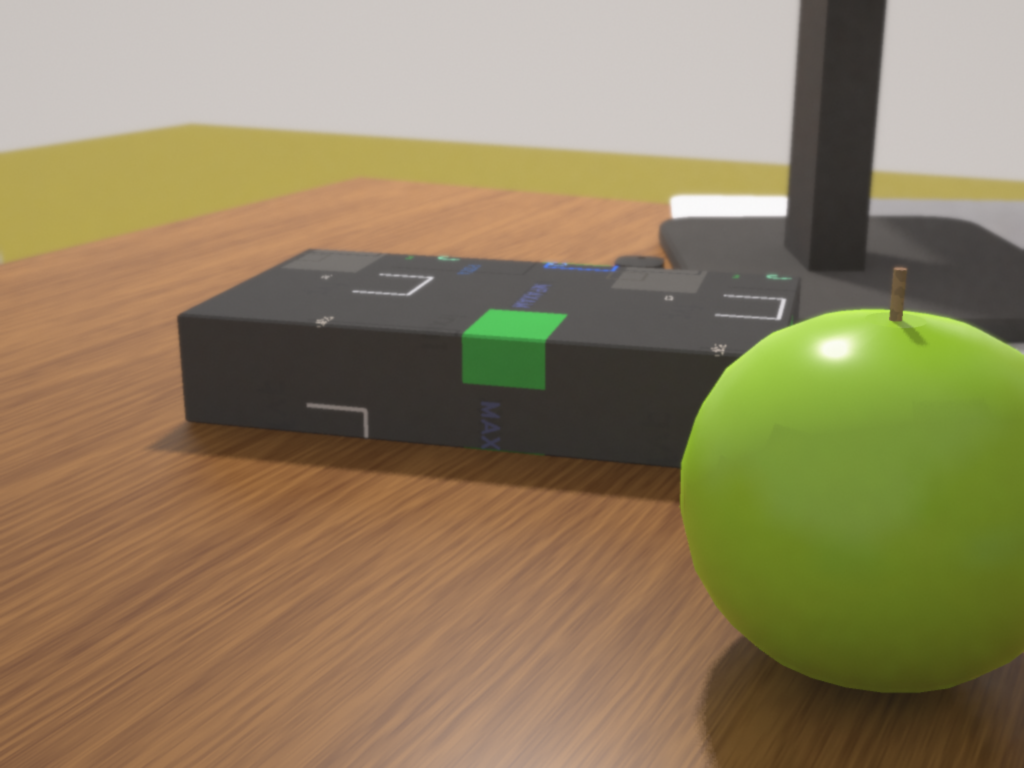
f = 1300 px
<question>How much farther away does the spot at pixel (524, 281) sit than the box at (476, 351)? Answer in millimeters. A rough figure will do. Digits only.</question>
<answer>63</answer>
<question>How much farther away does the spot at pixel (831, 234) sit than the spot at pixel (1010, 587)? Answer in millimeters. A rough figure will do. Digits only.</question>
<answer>343</answer>
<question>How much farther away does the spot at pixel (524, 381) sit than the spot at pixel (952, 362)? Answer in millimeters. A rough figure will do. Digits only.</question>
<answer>145</answer>
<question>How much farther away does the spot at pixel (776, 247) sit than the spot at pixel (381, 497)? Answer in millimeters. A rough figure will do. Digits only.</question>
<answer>268</answer>
